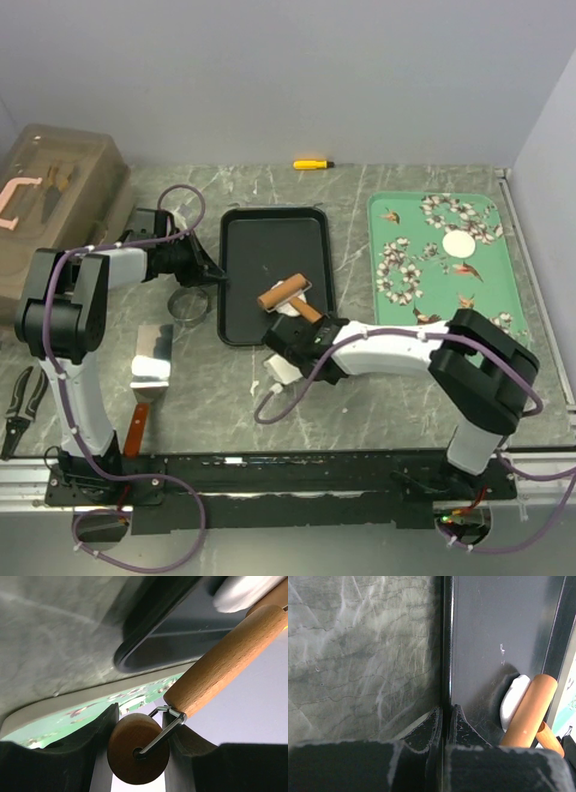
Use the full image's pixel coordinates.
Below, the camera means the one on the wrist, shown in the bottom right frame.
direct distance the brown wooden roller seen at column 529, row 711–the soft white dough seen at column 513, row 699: 0.9 inches
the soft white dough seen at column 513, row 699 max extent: 2.7 inches
